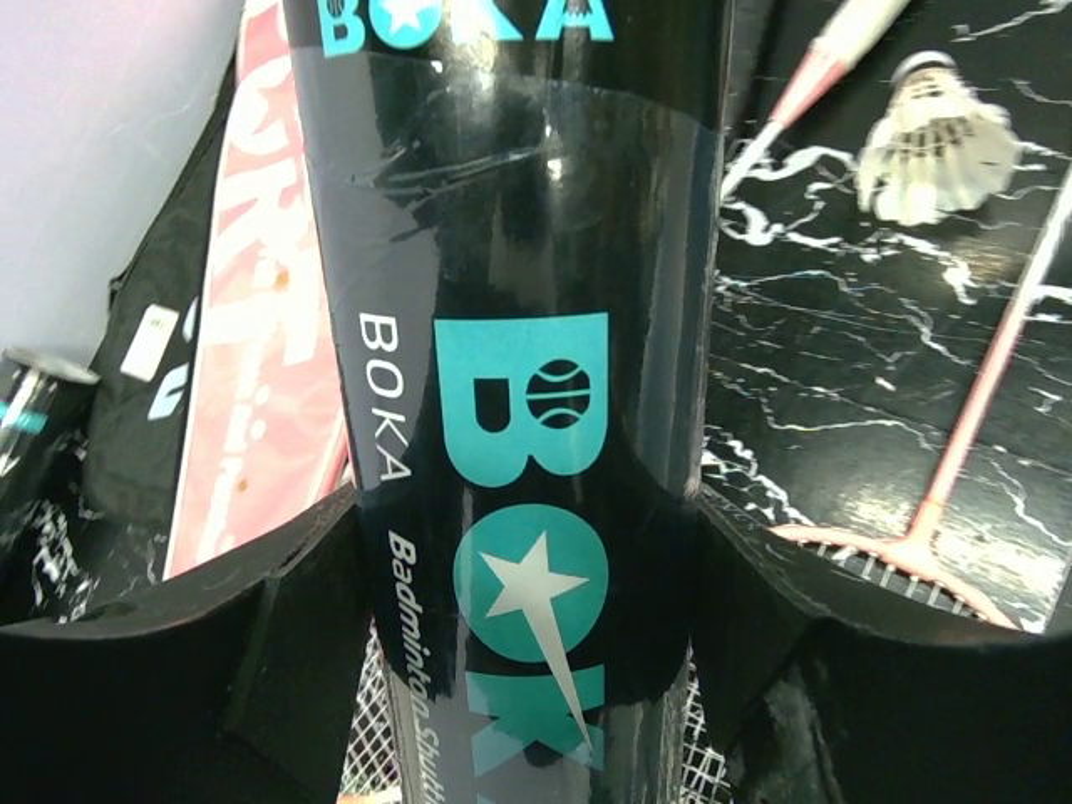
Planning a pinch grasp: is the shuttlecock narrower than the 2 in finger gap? no
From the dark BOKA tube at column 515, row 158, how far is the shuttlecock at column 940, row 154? roughly 12.8 in
